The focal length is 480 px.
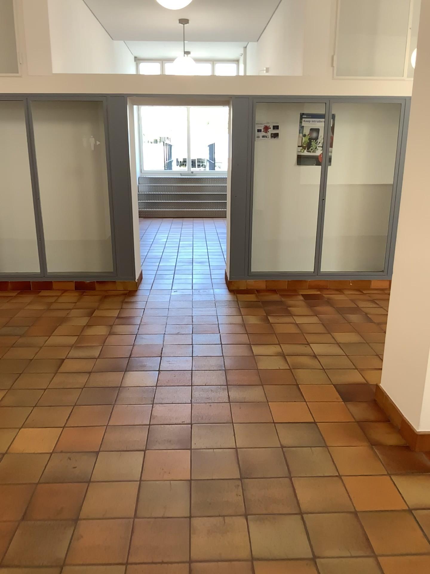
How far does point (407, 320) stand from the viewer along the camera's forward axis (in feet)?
8.92

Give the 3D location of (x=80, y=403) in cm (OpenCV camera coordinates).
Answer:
(-86, 80, 309)

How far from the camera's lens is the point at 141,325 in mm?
4500

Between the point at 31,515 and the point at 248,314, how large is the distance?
9.84 feet

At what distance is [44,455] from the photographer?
8.40 feet

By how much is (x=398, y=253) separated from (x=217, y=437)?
1510 millimetres

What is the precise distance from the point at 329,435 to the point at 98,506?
133 cm

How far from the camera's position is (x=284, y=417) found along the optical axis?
2947mm

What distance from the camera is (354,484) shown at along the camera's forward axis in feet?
7.72

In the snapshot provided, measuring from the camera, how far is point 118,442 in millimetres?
2684

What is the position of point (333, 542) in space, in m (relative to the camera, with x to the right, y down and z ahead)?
(0.50, 1.10, 2.01)

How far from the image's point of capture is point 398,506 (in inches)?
87.0

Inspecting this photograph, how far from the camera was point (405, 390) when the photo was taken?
9.10 feet

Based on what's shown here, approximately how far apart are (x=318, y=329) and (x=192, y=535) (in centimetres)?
266

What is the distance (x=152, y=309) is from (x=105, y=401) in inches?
74.2

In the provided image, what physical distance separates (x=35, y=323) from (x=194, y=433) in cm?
240

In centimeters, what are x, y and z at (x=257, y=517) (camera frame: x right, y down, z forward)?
(20, 106, 214)

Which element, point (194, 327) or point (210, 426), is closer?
point (210, 426)

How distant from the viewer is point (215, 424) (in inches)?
113
